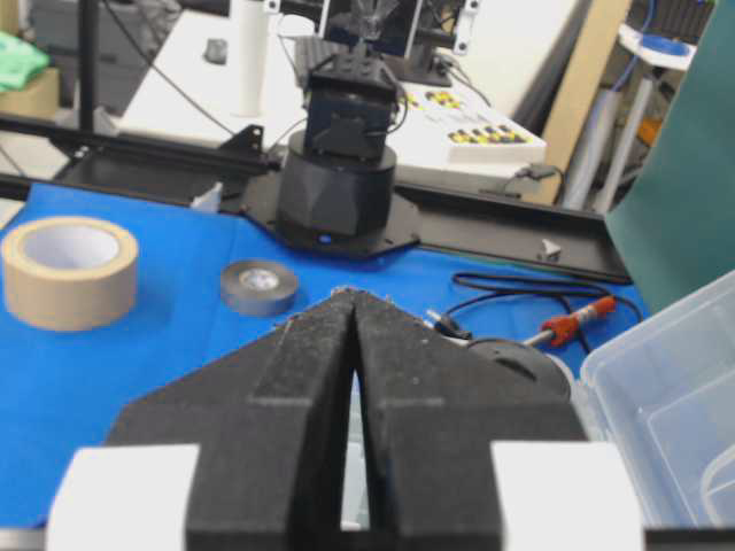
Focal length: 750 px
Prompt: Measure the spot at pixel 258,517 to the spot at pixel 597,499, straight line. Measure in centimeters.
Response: About 3.5 centimeters.

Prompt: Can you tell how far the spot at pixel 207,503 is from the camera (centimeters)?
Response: About 7.8 centimeters.

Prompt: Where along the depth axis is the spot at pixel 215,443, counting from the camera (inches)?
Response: About 3.2 inches.

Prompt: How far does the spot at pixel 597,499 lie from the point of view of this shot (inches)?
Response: About 3.1 inches.

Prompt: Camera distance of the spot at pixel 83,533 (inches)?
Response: About 3.1 inches.

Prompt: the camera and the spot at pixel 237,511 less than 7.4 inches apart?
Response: Yes.

